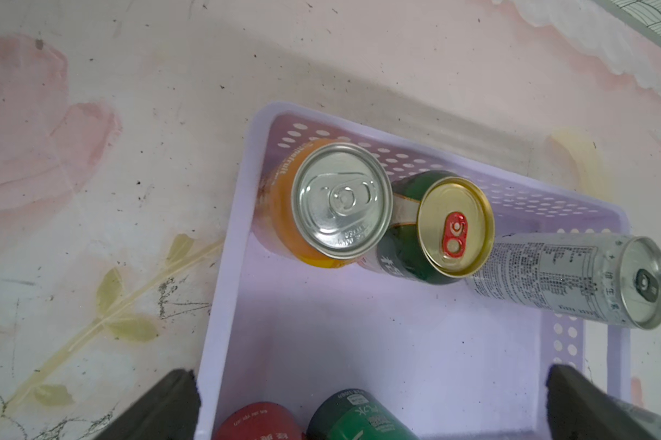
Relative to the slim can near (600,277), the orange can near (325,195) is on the left in the image.
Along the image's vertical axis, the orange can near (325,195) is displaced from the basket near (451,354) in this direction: up.
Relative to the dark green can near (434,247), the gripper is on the left.
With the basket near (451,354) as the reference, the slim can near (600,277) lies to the right in the picture.
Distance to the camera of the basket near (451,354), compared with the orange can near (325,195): farther.
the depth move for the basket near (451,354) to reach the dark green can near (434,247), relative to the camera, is closer
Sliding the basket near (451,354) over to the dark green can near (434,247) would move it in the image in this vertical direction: up.
